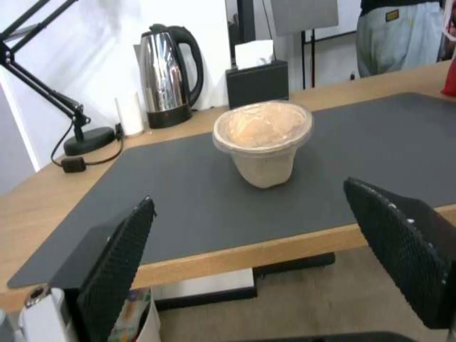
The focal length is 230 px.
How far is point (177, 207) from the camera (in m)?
0.328
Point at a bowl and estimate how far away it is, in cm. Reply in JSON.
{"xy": [261, 134], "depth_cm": 41.3}
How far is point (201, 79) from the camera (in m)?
0.771
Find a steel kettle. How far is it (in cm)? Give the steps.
Location: (170, 99)
Edge pixels: (141, 78), (202, 70)
Size in pixels = √((202 − 141)² + (78 − 70)²) = 62 px
Real size ≈ 19.5 cm
Depth = focal length × real size ÷ size in pixels = 230 × 19.5 ÷ 62 = 72.3 cm
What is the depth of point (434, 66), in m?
0.802
